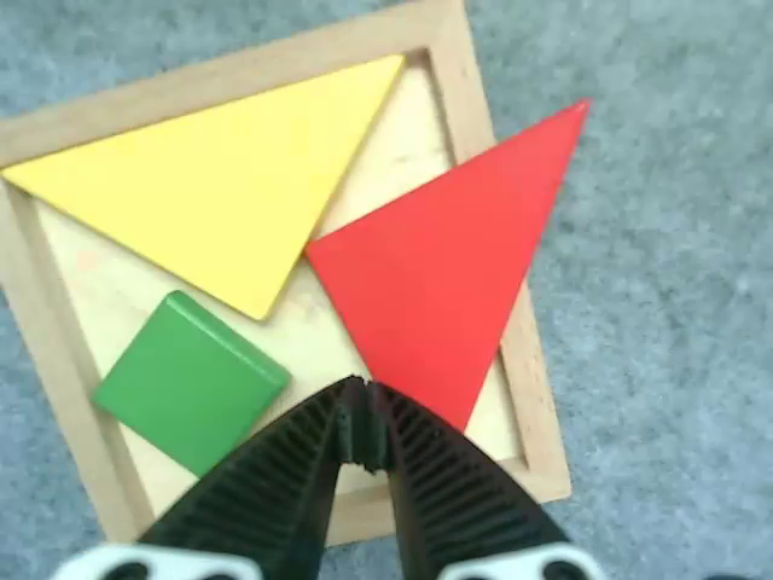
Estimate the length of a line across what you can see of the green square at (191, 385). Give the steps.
Actual span ≈ 3.5 cm
Opposite edges: (149, 442), (233, 330)
Apparent span = sqrt((233 - 149)^2 + (442 - 330)^2) = 140 px
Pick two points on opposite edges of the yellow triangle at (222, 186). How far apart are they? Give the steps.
Actual span ≈ 4.8 cm
Opposite edges: (200, 111), (260, 317)
Apparent span = sqrt((260 - 200)^2 + (317 - 111)^2) = 215 px
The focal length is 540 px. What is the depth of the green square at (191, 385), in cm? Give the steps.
Distance from the camera = focal length * actual span / apparent span = 540 * 3.5 / 140 = 13.5 cm
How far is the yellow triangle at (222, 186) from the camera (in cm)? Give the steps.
Distance from the camera = focal length * actual span / apparent span = 540 * 4.8 / 215 = 12.1 cm
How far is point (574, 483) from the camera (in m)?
0.14
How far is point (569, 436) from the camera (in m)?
0.14
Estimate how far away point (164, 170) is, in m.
0.12
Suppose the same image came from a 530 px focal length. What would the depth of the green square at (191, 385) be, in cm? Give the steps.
Distance from the camera = focal length * actual span / apparent span = 530 * 3.5 / 140 = 13.2 cm
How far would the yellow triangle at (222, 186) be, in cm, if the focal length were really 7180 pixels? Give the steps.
Distance from the camera = focal length * actual span / apparent span = 7180 * 4.8 / 215 = 160.3 cm
